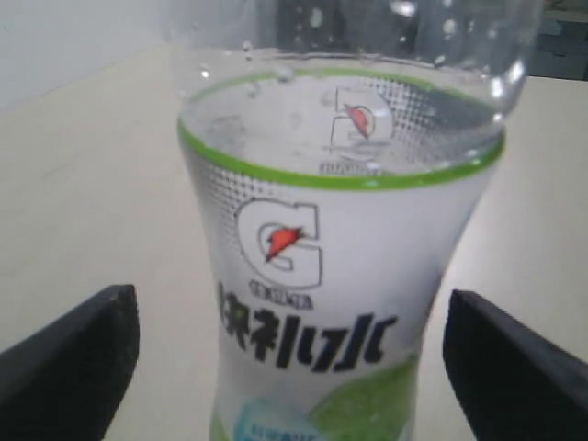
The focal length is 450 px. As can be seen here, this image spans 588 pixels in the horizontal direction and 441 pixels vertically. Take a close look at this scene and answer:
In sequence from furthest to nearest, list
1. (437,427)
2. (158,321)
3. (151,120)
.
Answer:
(151,120) → (158,321) → (437,427)

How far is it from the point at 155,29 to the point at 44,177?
1.428ft

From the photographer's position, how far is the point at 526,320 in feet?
0.81

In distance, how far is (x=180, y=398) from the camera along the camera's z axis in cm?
19.8

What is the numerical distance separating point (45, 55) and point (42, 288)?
0.36 meters

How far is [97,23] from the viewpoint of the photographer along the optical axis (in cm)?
58.5

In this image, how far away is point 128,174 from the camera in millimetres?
374

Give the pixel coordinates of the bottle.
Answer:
(341, 276)

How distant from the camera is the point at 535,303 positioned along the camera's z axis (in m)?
0.26

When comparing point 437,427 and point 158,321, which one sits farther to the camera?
point 158,321

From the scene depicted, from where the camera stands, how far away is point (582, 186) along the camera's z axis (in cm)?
38.7

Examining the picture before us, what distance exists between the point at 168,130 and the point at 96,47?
0.742 ft

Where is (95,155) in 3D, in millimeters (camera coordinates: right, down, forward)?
(-174, -39, 402)

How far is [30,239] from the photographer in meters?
0.29

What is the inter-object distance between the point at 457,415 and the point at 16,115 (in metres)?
0.49

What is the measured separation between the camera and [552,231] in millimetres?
324

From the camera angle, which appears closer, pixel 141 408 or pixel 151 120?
pixel 141 408

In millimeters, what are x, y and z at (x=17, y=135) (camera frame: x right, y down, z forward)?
(-260, -61, 433)
